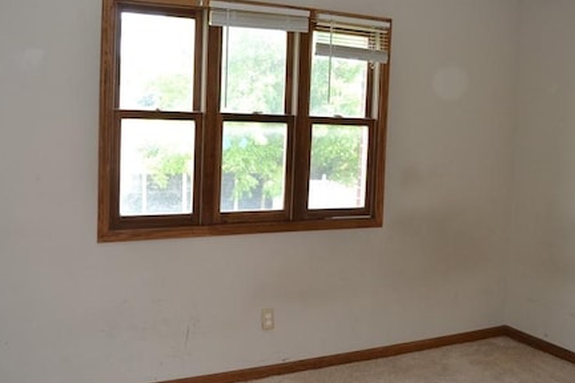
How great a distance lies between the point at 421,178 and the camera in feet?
12.9

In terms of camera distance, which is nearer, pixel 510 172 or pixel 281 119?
pixel 281 119

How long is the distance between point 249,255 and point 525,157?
209cm

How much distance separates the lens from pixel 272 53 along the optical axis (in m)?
3.38

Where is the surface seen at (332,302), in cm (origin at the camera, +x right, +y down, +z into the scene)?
(27, 66, 371)

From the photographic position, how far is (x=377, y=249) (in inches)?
150

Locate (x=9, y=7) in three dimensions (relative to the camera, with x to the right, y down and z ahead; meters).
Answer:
(-1.26, -0.84, 2.77)

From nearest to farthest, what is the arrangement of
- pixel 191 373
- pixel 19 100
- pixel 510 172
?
pixel 19 100 → pixel 191 373 → pixel 510 172

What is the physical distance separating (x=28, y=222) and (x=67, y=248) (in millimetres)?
218

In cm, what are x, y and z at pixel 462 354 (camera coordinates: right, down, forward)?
(113, 105, 401)

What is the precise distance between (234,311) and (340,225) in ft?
2.61

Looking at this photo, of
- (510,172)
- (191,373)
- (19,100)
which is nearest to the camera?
(19,100)

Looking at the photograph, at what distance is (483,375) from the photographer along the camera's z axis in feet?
12.1

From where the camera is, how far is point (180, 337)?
10.8 feet

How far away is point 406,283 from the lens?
3954mm

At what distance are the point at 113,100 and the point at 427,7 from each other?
2016 millimetres

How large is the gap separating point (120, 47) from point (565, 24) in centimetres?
276

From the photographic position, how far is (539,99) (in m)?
4.10

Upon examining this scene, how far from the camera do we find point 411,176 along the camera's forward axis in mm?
3882

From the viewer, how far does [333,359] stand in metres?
3.74

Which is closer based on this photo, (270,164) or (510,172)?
(270,164)

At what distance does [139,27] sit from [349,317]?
207 cm
